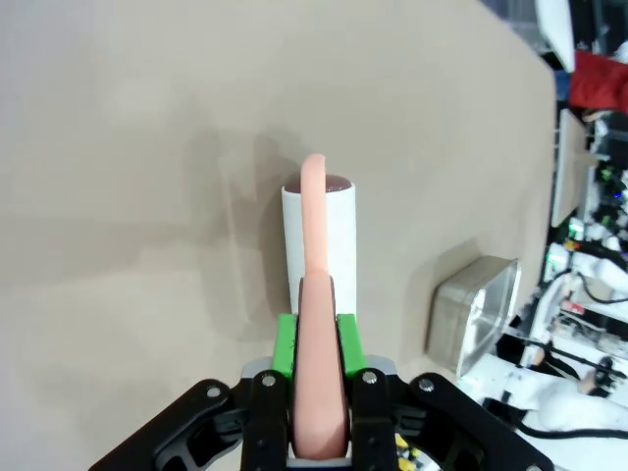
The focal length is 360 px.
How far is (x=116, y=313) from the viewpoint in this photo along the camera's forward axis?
0.170 metres

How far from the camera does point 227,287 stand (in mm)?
215

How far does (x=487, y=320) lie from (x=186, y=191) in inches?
19.42

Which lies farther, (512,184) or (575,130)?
(575,130)

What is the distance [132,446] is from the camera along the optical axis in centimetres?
7.3

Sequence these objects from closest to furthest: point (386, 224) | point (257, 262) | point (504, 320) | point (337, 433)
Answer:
point (337, 433) → point (257, 262) → point (386, 224) → point (504, 320)

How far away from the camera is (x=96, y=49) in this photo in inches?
5.16

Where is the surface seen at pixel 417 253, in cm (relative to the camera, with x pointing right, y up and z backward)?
(10.7, -1.3, -35.6)

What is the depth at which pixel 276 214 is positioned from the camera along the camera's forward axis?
228 mm

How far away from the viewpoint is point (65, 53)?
4.77 inches

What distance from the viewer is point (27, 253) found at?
0.132 m

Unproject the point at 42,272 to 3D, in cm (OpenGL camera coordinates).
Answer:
(-13.2, -1.5, -13.9)

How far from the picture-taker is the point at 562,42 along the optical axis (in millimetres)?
812

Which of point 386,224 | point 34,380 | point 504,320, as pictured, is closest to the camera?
point 34,380

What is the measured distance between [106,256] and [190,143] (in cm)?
7.4

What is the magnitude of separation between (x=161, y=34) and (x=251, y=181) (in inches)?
3.96

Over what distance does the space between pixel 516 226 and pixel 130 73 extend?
652 mm

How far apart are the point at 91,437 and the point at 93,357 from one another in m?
0.060

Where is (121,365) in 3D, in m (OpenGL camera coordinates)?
(-0.110, -0.072, -0.176)

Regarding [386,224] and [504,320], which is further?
[504,320]

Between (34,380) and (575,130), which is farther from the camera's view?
(575,130)

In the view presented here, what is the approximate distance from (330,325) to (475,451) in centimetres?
7.0

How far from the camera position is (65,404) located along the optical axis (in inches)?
6.05
